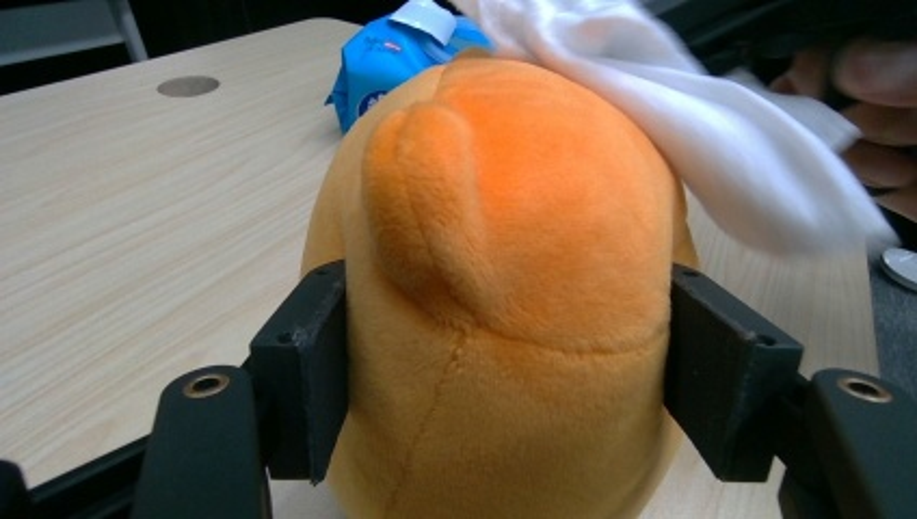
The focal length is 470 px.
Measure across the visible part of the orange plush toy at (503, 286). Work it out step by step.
Real span ≈ 5.6 cm
Opposite edges: (347, 286), (669, 286)
Span in pixels = 669 − 347 = 322 px
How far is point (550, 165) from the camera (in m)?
0.073
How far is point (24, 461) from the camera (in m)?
0.161
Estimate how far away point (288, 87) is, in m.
0.417
